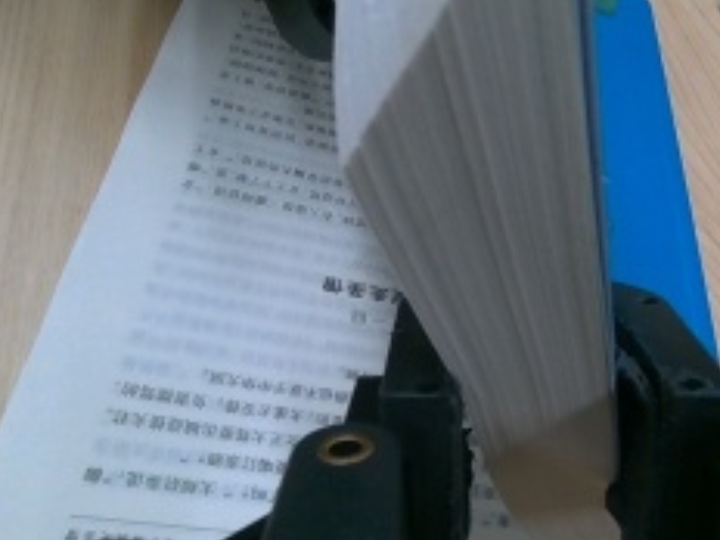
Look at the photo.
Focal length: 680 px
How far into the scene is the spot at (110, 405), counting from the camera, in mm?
approx. 172 mm

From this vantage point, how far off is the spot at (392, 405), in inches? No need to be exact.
approx. 3 in

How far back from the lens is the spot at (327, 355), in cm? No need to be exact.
approx. 19 cm

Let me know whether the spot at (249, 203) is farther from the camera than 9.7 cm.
yes

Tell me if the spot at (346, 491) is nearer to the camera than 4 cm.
no

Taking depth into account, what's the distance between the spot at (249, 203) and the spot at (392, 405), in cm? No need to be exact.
approx. 14 cm

